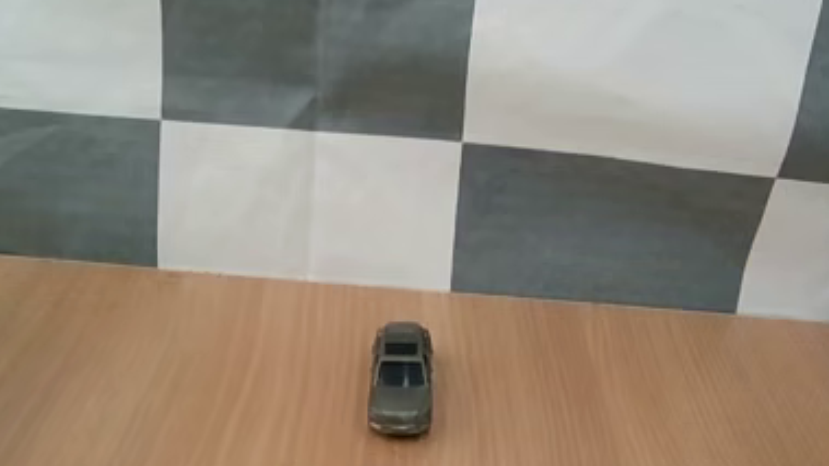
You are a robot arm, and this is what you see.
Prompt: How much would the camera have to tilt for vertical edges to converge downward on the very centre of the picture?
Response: roughly 63 degrees

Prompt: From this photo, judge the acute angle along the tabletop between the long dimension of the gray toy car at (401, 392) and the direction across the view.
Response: roughly 90 degrees

